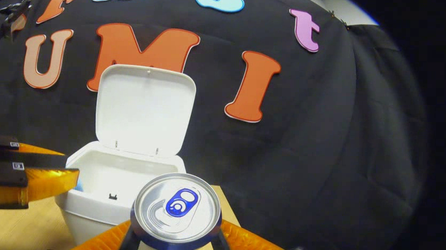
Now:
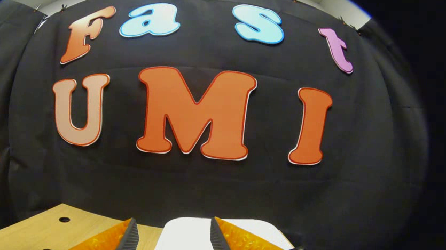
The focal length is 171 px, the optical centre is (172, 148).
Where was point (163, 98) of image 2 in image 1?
[113, 47]
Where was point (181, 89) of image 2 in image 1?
[130, 41]
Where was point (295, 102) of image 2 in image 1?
[238, 62]
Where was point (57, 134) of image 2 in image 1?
[23, 79]
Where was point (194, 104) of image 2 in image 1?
[139, 53]
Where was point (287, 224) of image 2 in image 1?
[224, 180]
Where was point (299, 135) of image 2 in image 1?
[238, 91]
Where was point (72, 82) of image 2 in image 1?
[43, 37]
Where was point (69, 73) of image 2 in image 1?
[41, 30]
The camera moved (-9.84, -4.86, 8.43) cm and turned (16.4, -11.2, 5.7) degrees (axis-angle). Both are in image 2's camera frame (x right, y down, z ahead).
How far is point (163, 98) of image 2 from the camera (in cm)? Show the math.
Same point in image 1: (113, 47)
Lens distortion: too large to triangulate
Estimated depth ≈ 49.6 cm
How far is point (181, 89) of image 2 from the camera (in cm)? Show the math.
Same point in image 1: (130, 41)
Lens distortion: too large to triangulate
Estimated depth ≈ 47.8 cm
